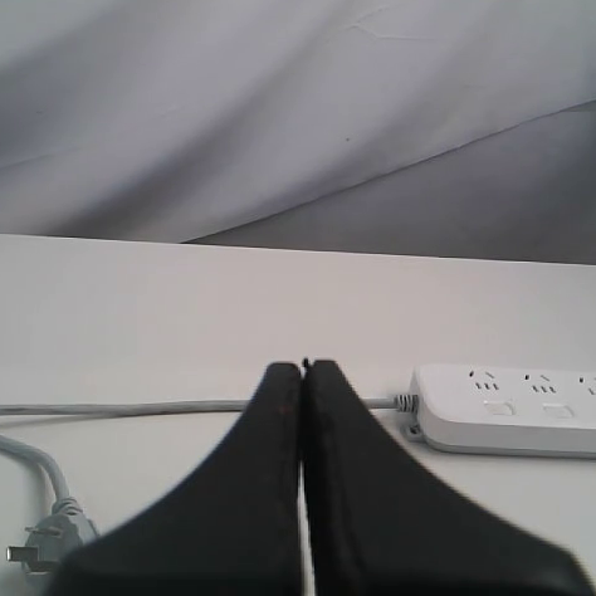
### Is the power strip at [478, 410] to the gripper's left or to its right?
right

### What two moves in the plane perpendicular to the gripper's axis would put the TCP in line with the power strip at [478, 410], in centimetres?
12.0 centimeters to the right, 16.5 centimeters down

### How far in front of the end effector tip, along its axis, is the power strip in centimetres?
around 25.5 centimeters

